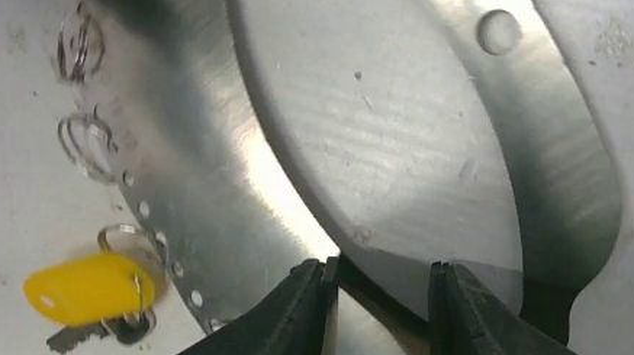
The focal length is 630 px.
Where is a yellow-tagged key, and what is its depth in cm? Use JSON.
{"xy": [97, 289], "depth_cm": 18.5}
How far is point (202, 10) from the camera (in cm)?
15.8
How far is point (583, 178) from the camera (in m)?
0.13
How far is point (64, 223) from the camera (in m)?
0.20
